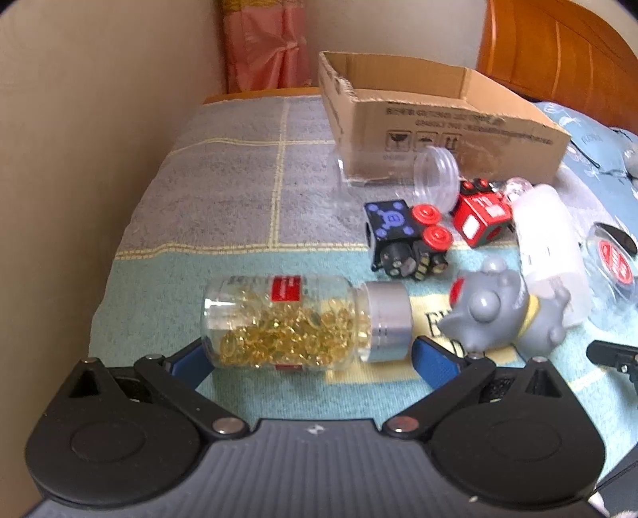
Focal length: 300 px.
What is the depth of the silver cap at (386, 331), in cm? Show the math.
Real span ≈ 3.6 cm
Endpoints: (386, 282), (386, 361)
Span in pixels = 361 - 282 = 79 px
Distance = focal length * real span / span in pixels = 300 * 3.6 / 79 = 13.7 cm
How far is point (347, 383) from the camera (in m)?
0.141
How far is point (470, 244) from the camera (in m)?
0.200
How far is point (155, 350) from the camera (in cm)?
14.8
